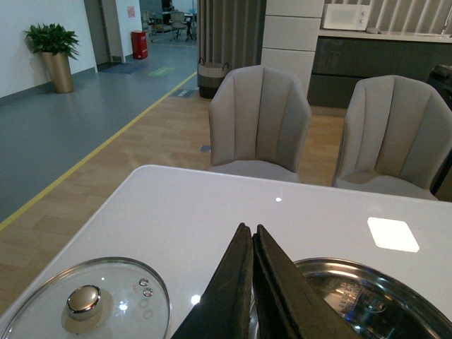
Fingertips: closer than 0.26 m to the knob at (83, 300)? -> no
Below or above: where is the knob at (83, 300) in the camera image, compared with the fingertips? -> below
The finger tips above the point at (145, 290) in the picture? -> yes
